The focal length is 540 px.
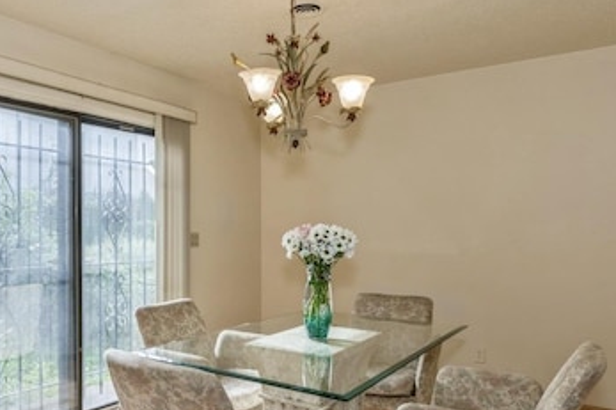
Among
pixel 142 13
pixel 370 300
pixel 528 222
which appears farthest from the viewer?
pixel 528 222

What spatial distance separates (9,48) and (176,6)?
1.03 m

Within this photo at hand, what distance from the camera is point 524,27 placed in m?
3.71

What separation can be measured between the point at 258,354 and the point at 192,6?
193 cm

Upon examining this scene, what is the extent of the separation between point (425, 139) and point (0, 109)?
324 centimetres

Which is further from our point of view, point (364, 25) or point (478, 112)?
point (478, 112)

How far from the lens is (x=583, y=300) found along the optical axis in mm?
4193

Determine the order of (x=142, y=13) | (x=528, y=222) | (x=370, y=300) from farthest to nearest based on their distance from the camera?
1. (x=528, y=222)
2. (x=370, y=300)
3. (x=142, y=13)

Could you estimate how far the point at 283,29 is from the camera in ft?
11.3

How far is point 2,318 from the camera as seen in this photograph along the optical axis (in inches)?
116

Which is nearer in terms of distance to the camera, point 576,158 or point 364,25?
point 364,25

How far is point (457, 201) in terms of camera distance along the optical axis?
4.59m

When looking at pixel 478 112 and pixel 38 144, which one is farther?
pixel 478 112

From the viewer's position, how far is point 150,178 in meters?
4.08

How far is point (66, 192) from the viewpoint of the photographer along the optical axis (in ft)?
11.1

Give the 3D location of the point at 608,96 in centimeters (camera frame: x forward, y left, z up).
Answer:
(420, -200, 73)

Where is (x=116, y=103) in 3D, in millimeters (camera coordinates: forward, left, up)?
(3697, 1364, 721)

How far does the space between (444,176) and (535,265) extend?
931mm

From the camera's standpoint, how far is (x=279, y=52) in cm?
241

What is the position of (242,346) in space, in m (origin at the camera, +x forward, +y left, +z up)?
(2.49, 0.31, -0.67)

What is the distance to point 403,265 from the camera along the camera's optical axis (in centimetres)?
473

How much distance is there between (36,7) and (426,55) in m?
2.68

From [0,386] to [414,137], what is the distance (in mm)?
3626
